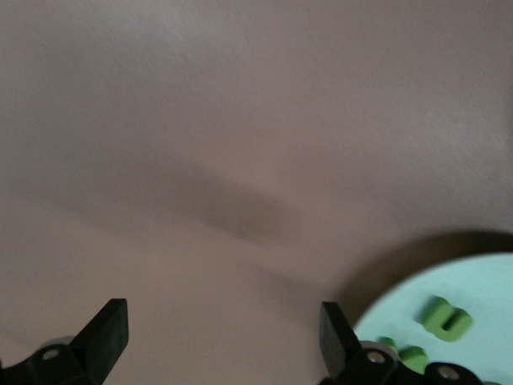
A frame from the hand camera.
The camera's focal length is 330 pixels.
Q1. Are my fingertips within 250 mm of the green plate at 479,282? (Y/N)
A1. Y.

